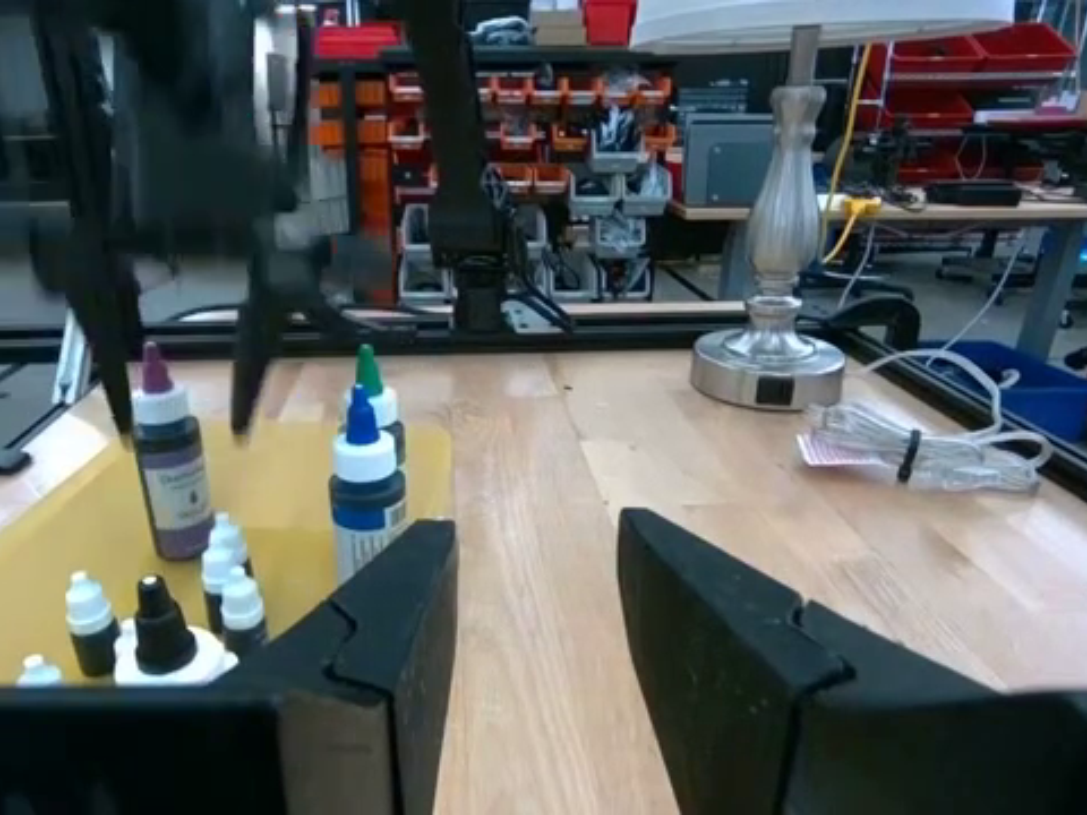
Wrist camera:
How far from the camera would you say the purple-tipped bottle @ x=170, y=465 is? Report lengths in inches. The camera is 14.9 inches from the purple-tipped bottle @ x=170, y=465.
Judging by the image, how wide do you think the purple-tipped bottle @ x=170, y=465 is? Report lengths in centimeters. 3.2 centimeters or so.
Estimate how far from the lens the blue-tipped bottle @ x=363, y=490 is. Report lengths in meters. The camera is 0.278 meters from the blue-tipped bottle @ x=363, y=490.
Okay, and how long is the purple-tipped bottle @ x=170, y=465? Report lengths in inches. About 4.7 inches.
